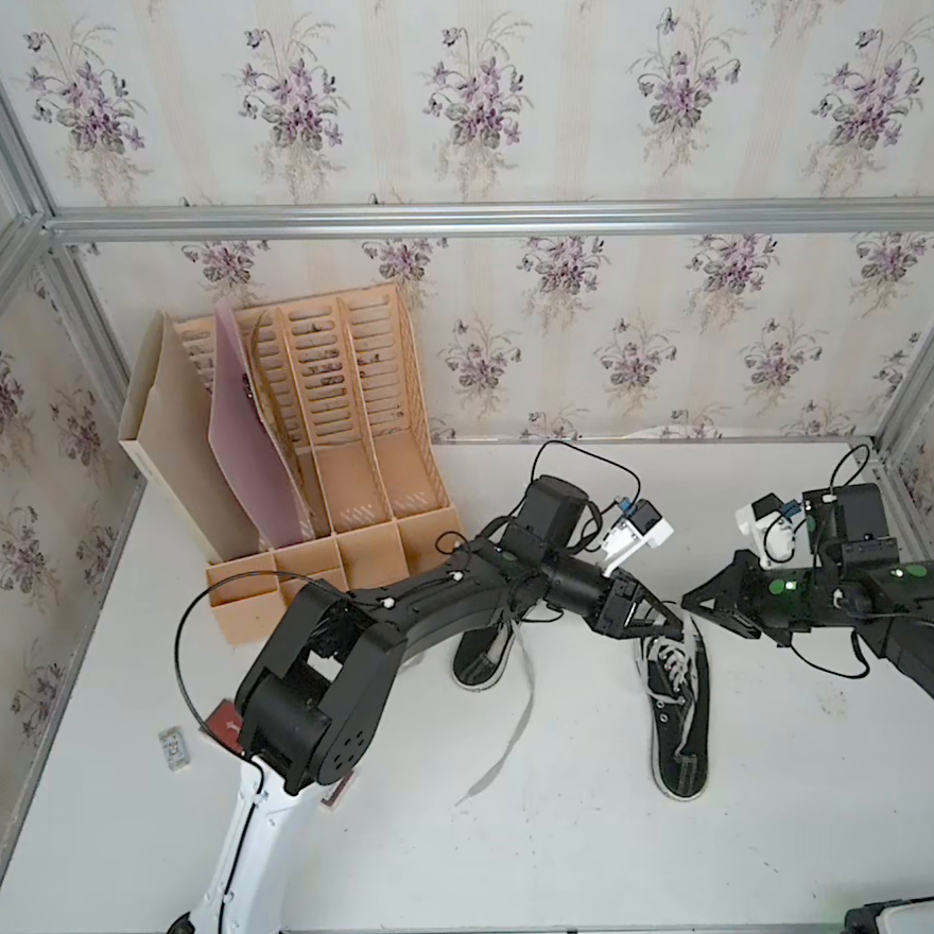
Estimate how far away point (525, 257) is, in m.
1.044
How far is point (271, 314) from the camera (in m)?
1.009
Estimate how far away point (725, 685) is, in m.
0.962
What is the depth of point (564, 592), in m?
0.819
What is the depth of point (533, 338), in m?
1.129
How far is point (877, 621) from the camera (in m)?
0.600
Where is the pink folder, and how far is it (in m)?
(260, 471), 1.009 m
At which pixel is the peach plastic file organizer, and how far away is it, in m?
(338, 374), 1.115 m
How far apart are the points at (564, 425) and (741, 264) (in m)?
0.359
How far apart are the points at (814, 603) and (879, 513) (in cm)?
9.7
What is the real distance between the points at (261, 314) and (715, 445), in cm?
72.4
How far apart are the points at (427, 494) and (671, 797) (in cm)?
54.8
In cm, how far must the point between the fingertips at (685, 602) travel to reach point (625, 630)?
7.6
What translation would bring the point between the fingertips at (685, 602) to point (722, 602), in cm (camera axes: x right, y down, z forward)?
1.2, -1.1, -9.6
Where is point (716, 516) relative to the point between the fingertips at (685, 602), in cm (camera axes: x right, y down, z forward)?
3.0, -9.3, -1.4
